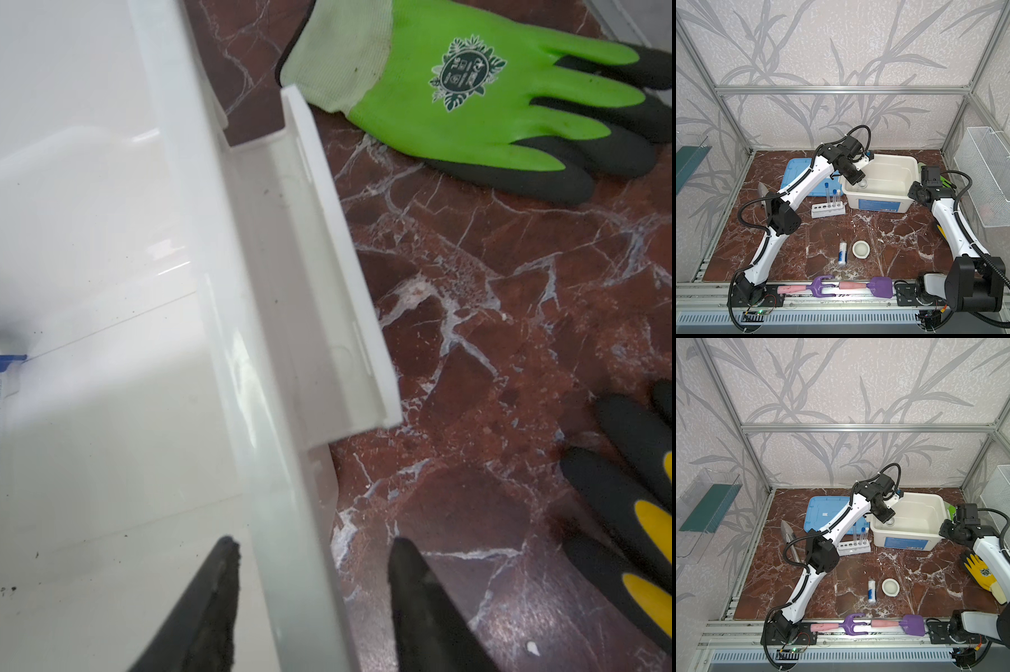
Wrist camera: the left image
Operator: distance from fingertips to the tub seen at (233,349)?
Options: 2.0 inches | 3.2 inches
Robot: 2.0 inches
